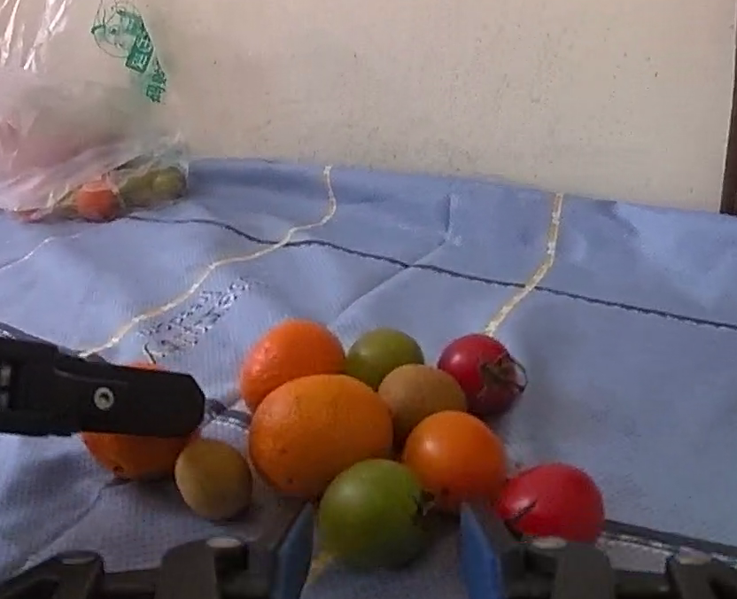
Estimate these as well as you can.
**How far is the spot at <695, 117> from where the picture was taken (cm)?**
34.4 cm

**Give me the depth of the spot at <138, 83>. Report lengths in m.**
0.497 m

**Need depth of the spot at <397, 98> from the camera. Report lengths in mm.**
435 mm

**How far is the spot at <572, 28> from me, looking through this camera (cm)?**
36.0 cm

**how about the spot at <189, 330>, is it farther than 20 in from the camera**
No

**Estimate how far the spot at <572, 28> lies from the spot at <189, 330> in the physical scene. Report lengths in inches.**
10.9 in

